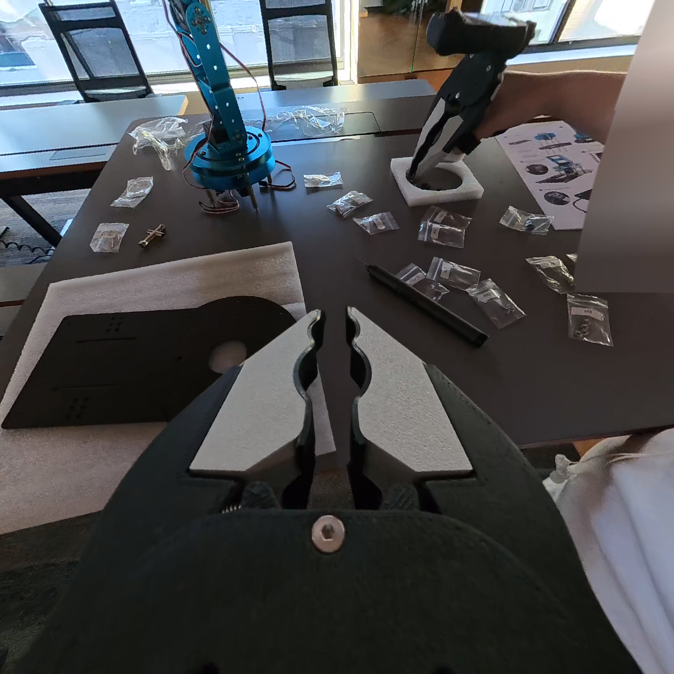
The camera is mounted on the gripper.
range to pixel column 407, row 260 (m): 0.371
lens-to-pixel column 496, row 282 distance (m): 0.347
3D dist pixel column 9, row 621 to pixel column 221, row 282 (m): 1.568
d_depth(pixel column 242, row 77, pixel column 221, row 282) (m): 2.396
depth of pixel column 9, row 621 (m): 0.977
camera range to pixel column 65, row 573 (m): 1.041
